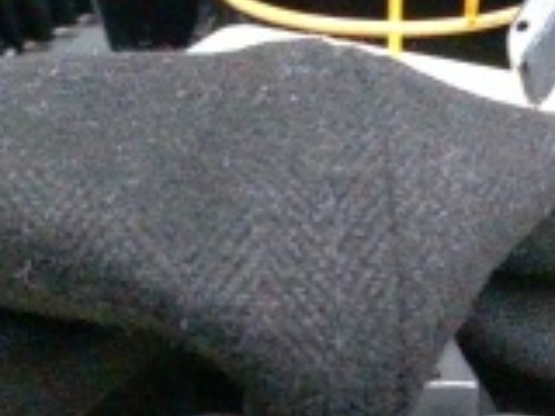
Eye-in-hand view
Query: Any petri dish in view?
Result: No
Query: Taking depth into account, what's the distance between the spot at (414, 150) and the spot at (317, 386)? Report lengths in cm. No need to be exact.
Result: 3
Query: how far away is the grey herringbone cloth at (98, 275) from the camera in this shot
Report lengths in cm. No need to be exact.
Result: 8
